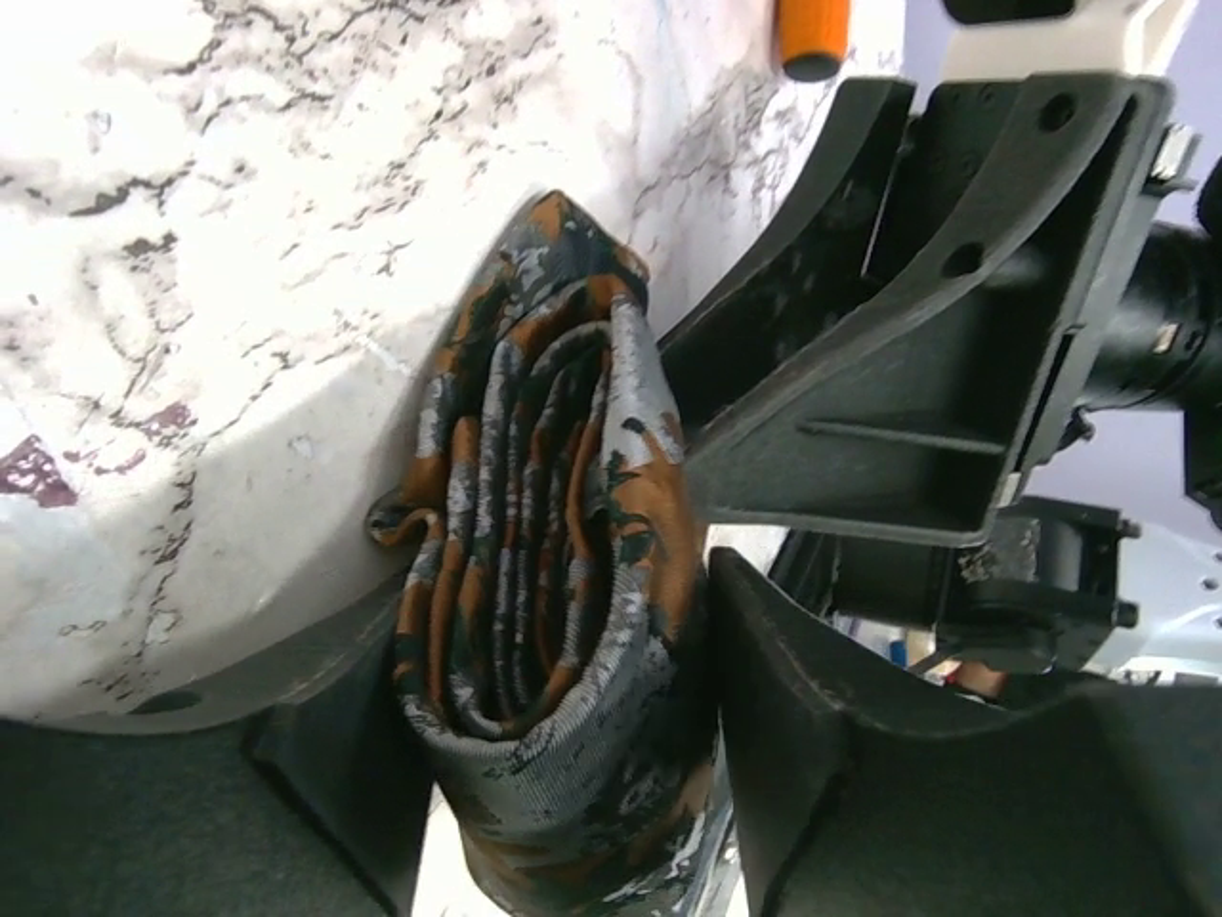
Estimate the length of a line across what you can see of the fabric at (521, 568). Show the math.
Actual size ≈ 4.8 cm
Edges: (406, 588), (701, 538)
Apparent size = sqrt((701 - 406)^2 + (588 - 538)^2) = 299 px
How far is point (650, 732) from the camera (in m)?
0.107
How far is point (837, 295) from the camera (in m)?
0.206
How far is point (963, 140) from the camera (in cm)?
18.4
